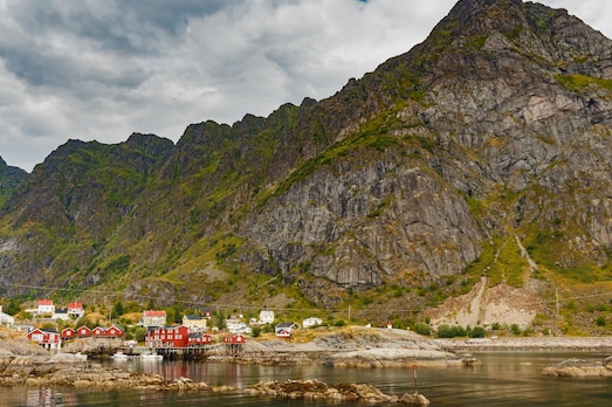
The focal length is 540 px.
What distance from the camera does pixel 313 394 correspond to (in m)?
67.5

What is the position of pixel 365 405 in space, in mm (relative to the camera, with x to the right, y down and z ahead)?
(6932, 23588, 61940)

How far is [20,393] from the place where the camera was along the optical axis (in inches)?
2973

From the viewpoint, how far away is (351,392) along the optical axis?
223 ft

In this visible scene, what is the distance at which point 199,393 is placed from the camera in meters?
74.1

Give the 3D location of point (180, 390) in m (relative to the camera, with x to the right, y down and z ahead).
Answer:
(-18.11, 27.13, 76.81)

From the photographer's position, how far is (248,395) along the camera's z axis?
71.2 meters

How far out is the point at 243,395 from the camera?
71.1 meters

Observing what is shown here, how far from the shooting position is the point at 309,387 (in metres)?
71.3

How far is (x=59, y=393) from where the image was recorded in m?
75.7

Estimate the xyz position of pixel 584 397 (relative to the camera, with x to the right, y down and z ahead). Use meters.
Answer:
(35.49, 24.82, 68.22)

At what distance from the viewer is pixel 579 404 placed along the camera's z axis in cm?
6235
